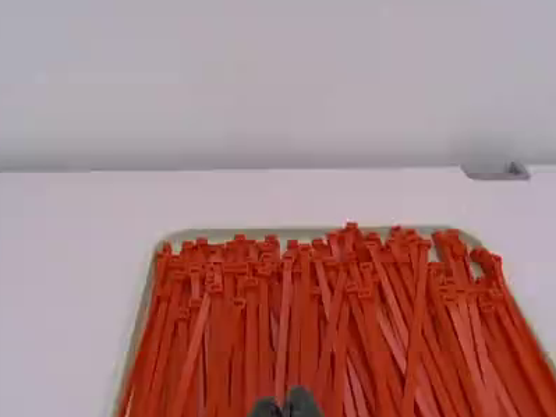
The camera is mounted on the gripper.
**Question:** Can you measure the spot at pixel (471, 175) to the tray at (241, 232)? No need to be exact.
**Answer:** Roughly 11in in a straight line.

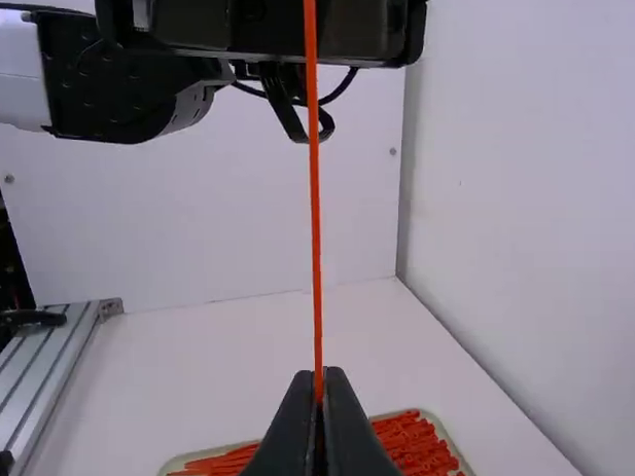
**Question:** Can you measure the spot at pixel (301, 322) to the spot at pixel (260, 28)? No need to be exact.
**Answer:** Roughly 29in in a straight line.

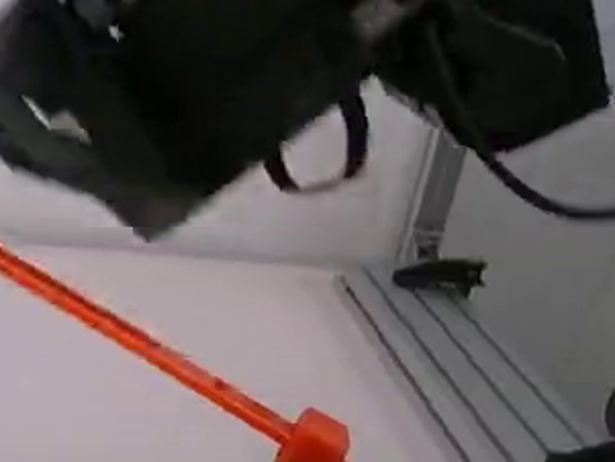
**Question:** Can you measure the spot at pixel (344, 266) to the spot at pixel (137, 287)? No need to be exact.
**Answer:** Roughly 11in in a straight line.

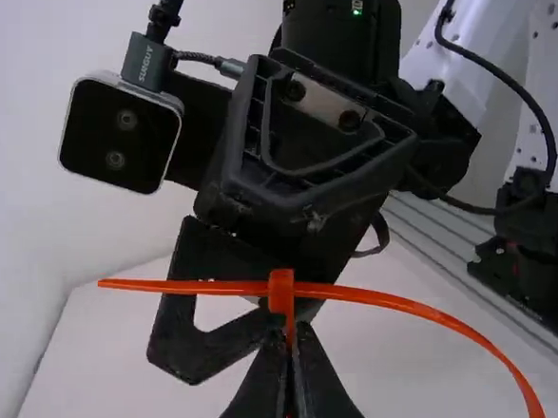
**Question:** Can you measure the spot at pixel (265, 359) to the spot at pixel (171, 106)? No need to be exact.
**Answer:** Roughly 5in in a straight line.

